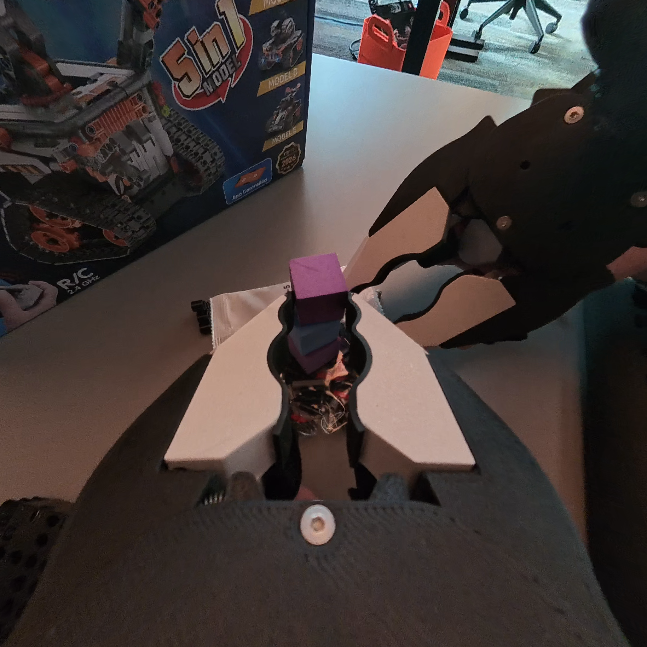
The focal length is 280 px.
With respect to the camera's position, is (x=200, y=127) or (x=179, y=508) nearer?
(x=179, y=508)

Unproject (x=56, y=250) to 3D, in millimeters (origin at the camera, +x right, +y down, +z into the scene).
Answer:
(-175, -47, 184)

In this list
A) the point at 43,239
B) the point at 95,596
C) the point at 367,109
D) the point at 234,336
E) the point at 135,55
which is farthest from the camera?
the point at 367,109

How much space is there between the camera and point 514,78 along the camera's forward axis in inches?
72.65

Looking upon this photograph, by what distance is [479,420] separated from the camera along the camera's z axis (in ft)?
0.238

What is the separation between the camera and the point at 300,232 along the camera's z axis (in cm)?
25.8

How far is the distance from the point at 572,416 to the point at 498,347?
0.062m

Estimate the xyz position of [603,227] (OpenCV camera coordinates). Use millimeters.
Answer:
(109, -37, 114)

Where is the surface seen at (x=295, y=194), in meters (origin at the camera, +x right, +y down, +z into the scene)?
(-0.028, -0.125, 0.279)

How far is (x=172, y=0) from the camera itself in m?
0.140

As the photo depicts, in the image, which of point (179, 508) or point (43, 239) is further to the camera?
point (43, 239)

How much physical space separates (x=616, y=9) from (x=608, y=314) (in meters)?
0.233

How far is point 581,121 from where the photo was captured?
0.112 metres

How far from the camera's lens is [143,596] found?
0.133 ft

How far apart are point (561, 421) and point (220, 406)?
0.225 metres

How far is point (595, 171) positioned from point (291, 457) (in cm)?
19.8

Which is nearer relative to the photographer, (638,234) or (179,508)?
(179,508)

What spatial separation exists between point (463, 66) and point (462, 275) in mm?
2541

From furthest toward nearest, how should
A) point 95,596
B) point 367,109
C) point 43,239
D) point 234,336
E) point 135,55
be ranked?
point 367,109
point 43,239
point 135,55
point 234,336
point 95,596

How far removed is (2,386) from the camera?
18.6cm

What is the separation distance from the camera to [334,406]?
0.187 metres

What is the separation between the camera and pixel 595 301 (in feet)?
0.734

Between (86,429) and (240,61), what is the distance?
25.2cm
